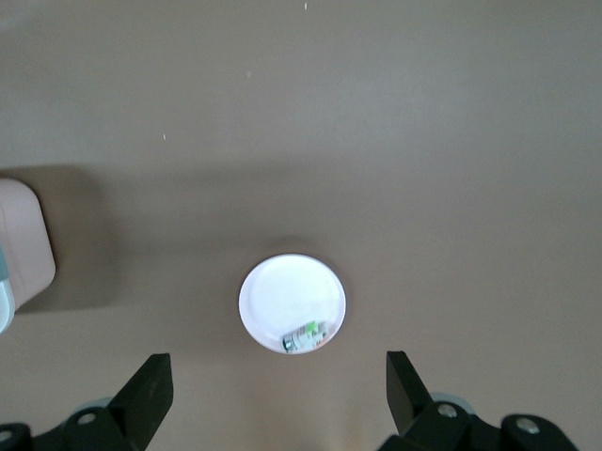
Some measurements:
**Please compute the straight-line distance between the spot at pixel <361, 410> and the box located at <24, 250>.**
The distance is about 64 cm.

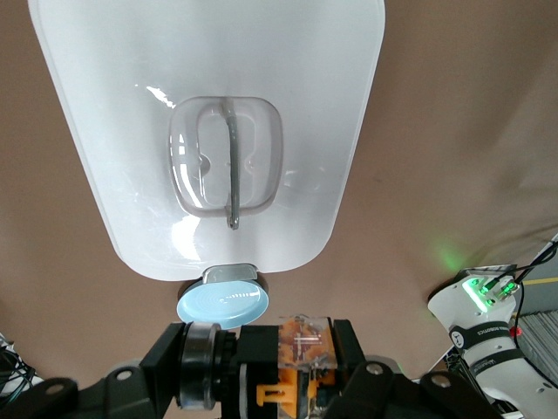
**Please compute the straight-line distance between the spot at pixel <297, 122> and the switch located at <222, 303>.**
The distance is about 50 cm.

